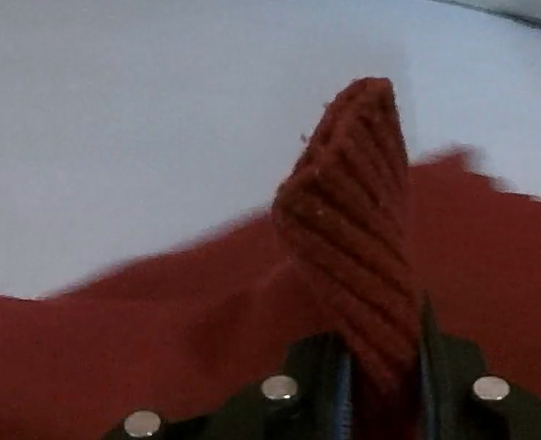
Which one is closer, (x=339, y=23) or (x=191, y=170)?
(x=191, y=170)

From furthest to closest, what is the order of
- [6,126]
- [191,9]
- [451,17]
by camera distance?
[451,17]
[191,9]
[6,126]

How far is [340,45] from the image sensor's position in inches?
14.29

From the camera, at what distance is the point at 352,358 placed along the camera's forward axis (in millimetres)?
95

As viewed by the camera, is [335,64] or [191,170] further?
[335,64]

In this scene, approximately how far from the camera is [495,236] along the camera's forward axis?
0.803 ft

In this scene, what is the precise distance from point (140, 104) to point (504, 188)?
260 millimetres

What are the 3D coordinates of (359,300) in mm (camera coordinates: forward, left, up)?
(95, -19, -17)

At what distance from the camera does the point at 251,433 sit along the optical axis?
0.236 feet

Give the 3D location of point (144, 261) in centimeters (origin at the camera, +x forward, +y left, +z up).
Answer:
(23.0, 6.7, -2.2)

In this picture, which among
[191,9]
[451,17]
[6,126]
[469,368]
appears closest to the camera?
[469,368]

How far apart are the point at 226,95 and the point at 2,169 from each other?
6.54 inches

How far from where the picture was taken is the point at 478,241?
0.241m

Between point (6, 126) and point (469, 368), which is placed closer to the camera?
point (469, 368)

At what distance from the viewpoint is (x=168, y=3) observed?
1.233 ft

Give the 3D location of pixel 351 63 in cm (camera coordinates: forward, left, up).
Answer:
(35.0, -6.3, 12.8)

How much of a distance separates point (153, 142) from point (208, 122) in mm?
39

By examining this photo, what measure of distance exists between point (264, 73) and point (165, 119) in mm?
88

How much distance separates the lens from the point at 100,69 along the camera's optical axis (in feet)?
1.039

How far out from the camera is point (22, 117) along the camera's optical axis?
0.283m

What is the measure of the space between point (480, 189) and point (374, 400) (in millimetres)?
213

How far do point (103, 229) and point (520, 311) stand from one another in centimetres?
23.2

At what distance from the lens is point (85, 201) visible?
25.3 cm
